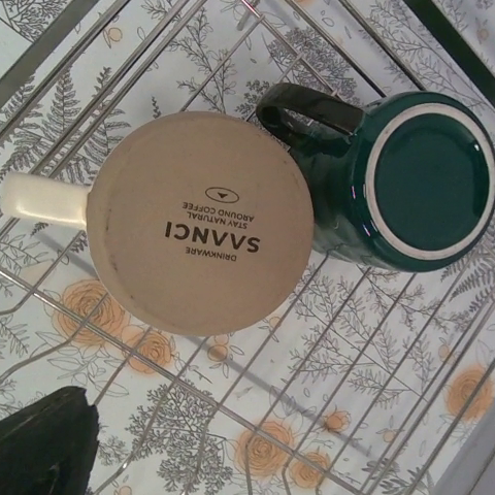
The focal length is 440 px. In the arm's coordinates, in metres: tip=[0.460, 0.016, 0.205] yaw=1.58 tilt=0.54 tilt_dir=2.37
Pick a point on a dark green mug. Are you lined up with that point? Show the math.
Dark green mug: at (416, 174)
Going straight down, the gripper lands at: (225, 323)
Gap right in the picture: about 0.084 m
Gap up in the picture: about 0.059 m
Picture right, in the arm's axes = (cos(yaw), sin(yaw)) = (cos(1.58), sin(1.58)) = (-0.009, 1.000)
Picture up, in the arm's axes = (-sin(yaw), cos(yaw)) = (-1.000, -0.009)
Move = gap right * picture right + gap up * picture up = 0.084 * (-0.009, 1.000) + 0.059 * (-1.000, -0.009) = (-0.060, 0.083) m
Target = tip + move = (0.460, 0.016) + (-0.060, 0.083) = (0.400, 0.099) m
Distance to move = sqrt((-0.060)^2 + 0.083^2) = 0.102 m
Lined up (within 0.02 m)? 0.102 >= 0.02, so no
